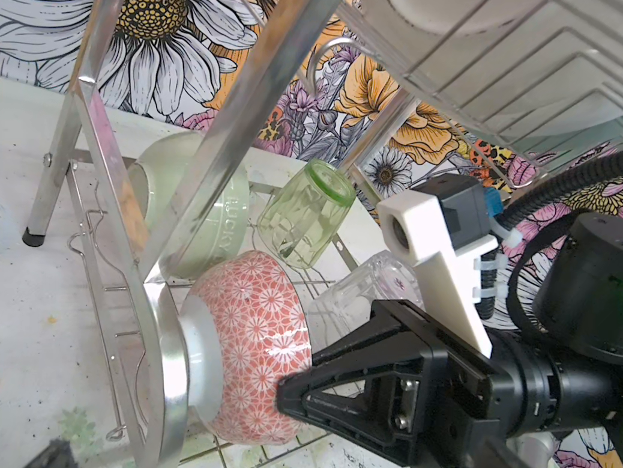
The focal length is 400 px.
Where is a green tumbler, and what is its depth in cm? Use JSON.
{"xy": [303, 215], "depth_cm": 42.3}
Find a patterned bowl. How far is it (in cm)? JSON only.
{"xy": [251, 337], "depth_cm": 21.6}
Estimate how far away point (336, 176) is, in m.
0.441
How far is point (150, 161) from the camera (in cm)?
29.4
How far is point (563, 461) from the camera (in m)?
0.664
